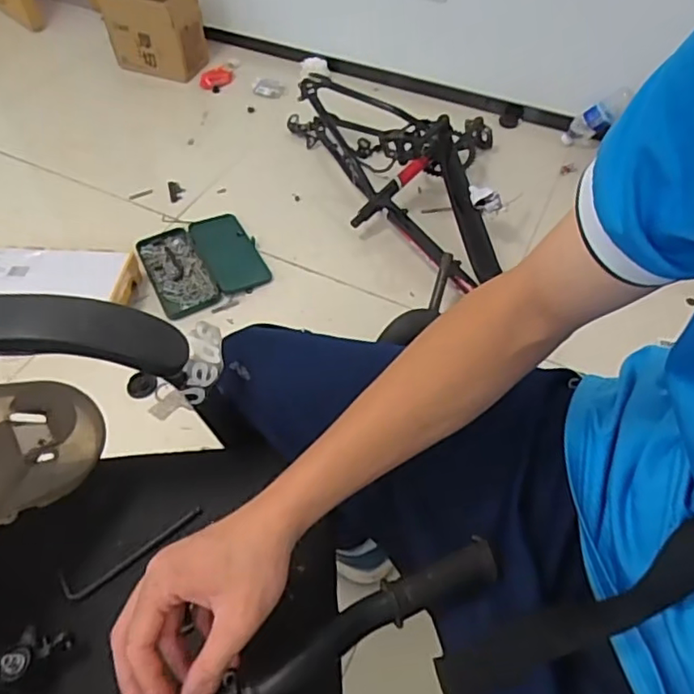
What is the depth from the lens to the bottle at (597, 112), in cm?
165.2
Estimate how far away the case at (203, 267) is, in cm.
134.5
